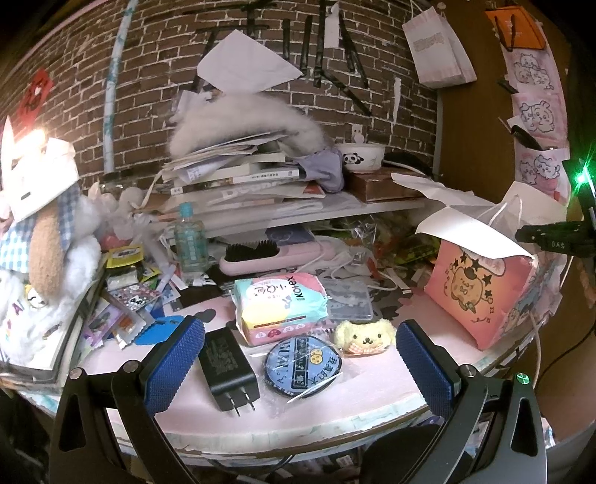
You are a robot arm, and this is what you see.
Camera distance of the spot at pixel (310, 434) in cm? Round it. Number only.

14

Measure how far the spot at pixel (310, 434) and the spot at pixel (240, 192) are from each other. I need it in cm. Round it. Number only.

36

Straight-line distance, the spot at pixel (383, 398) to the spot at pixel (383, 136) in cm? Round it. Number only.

79

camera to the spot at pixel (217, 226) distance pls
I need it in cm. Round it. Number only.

36

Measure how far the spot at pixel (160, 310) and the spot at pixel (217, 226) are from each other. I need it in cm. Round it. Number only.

16

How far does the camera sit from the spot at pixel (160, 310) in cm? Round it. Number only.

26

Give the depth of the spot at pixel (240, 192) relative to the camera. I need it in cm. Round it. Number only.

38

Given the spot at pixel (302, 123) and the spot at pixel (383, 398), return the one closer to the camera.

spot at pixel (383, 398)

